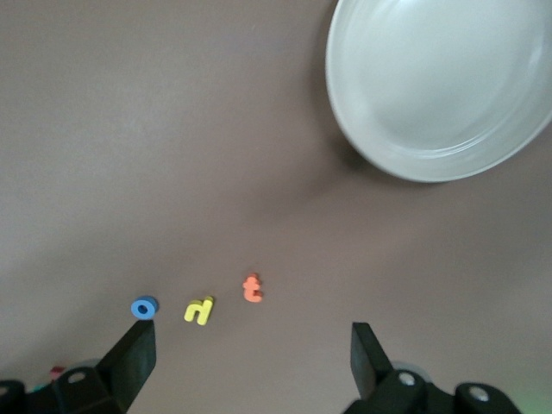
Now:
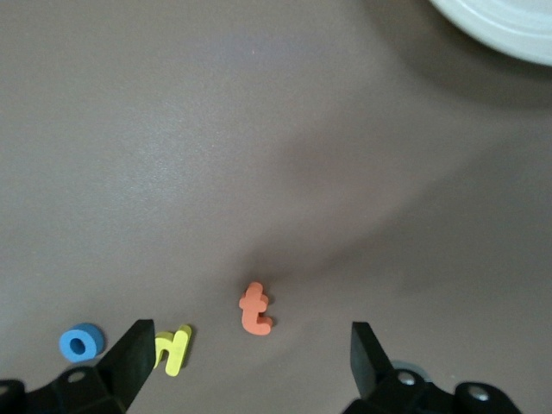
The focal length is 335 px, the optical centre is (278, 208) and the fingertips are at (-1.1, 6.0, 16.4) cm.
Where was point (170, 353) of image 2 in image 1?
[200, 312]
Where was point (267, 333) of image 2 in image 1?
[259, 301]
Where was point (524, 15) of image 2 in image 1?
[394, 144]
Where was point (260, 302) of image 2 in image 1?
[255, 284]
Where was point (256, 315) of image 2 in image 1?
[252, 291]
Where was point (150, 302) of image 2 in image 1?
[186, 282]
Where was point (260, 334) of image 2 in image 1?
[254, 301]
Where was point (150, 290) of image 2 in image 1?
[187, 276]
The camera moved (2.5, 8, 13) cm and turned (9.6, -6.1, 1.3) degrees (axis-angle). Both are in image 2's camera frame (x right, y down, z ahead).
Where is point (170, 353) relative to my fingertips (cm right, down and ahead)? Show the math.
Match in image 1: (200, 312)
Lens distortion: small
With the camera's turn undone = (200, 312) rotated by (-9.6, 6.1, -1.3) degrees = (236, 376)
Disparity in x = 236 − 170 = 66 px
Pixels from centre = 236 − 278 = -42 px
Depth = (focal length × move right − pixels from centre × move ahead) / disparity = (335 × 2.5 − (-42) × 13) / 66 = (837.5 − (-546)) / 66 = 1383.5 / 66 = 21.0 cm
Right of the camera = (x − centre x) × depth / focal length = (170 − 278) × 21.0 / 335 = -6.8 cm
Down from the camera = (y − centre y) × depth / focal length = (353 − 208) × 21.0 / 335 = 9.1 cm
Offset = (right, down, depth) − fingertips = (-6.8, 9.1, 21.0) − (-1.1, 6.0, 16.4) = (-5.7, 3.1, 4.6) cm
Between the fingers? no
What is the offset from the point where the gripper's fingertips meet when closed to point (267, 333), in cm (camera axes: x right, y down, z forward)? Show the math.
Match in image 1: (259, 301)
Lens distortion: small
With the camera's turn undone = (259, 301) rotated by (-9.6, 6.1, -1.3) degrees = (298, 365)
Disparity in y = 365 − 333 = 32 px
Pixels from centre = 365 − 208 = 157 px
Depth = (focal length × move down − pixels from centre × move ahead) / disparity = (335 × 8 − 157 × 13) / 32 = (2680 − 2041) / 32 = 639 / 32 = 20.0 cm
Right of the camera = (x − centre x) × depth / focal length = (267 − 278) × 20.0 / 335 = -0.7 cm
Down from the camera = (y − centre y) × depth / focal length = (333 − 208) × 20.0 / 335 = 7.5 cm
Offset = (right, down, depth) − fingertips = (-0.7, 7.5, 20.0) − (-1.1, 6.0, 16.4) = (0.4, 1.5, 3.6) cm
Between the fingers? no
